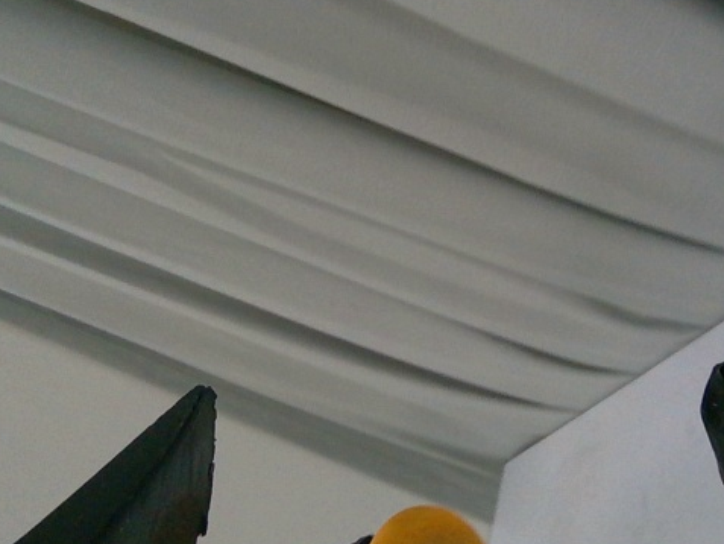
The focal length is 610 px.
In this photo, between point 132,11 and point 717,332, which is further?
point 717,332

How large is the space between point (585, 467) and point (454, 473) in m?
0.313

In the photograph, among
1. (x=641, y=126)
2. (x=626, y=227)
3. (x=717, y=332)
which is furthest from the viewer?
(x=717, y=332)

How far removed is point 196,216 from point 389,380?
0.331m

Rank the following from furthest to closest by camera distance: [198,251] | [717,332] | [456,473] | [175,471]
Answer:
[456,473] → [198,251] → [717,332] → [175,471]

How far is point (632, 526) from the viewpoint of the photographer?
553 mm

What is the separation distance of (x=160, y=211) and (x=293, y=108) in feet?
0.743

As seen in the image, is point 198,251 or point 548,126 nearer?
point 548,126

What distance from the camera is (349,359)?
0.754 meters

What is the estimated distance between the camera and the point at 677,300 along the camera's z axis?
0.503 meters

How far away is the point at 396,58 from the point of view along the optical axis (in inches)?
14.76

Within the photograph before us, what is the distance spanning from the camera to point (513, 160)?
40.9 centimetres

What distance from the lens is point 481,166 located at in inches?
17.22

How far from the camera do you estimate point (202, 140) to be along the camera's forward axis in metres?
0.467

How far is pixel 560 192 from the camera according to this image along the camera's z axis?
420 millimetres

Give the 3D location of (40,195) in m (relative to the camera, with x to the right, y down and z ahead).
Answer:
(-0.332, -0.079, 0.633)

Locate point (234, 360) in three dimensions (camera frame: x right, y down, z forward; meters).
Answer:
(-0.177, 0.124, 0.856)

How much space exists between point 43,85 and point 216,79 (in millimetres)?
141

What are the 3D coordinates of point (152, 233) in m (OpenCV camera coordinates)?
(-0.216, -0.040, 0.632)

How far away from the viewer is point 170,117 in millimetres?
457

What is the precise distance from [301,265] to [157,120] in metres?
0.204

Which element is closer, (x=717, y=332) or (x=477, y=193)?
(x=477, y=193)

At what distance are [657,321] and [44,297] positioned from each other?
0.774 meters
